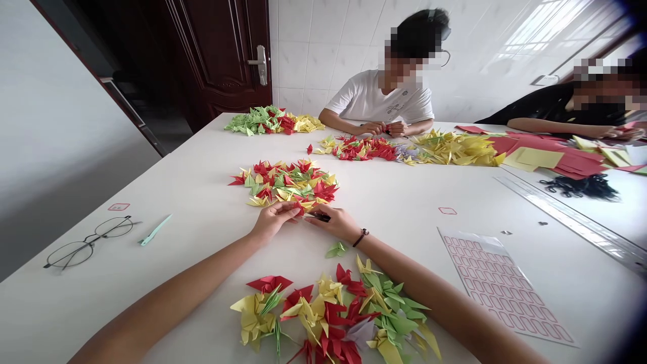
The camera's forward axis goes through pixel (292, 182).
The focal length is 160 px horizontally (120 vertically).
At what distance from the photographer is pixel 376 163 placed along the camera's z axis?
0.59 meters

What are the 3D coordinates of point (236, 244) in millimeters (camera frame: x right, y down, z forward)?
(-96, 140, 273)

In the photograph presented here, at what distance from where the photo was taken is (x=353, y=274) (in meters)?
0.28

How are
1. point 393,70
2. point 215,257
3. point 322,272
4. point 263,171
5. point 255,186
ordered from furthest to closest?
point 393,70, point 263,171, point 255,186, point 322,272, point 215,257

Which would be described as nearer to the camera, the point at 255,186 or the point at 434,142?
the point at 255,186

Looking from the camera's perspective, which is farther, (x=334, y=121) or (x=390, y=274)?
(x=334, y=121)

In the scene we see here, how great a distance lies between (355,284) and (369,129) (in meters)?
0.75

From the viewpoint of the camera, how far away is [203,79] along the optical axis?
145.2 cm

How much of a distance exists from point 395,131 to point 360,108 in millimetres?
331

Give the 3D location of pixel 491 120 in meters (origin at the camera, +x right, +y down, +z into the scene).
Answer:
(1.610, -0.673, 1.296)

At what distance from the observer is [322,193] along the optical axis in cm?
42.6

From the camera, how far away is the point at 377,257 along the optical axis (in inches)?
11.19

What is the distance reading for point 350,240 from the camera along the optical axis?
310 mm

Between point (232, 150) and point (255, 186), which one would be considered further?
point (232, 150)

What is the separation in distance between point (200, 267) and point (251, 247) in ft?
0.27

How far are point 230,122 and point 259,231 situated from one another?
804 mm

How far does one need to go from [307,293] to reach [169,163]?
592 mm

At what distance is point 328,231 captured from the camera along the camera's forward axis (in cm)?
31.7

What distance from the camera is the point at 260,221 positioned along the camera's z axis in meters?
0.31

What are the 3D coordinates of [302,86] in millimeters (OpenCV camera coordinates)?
(97, -1303, 1630)

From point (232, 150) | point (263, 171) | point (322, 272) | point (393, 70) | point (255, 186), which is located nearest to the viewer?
point (322, 272)

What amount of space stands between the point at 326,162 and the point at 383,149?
0.806 feet

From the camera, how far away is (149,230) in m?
0.34
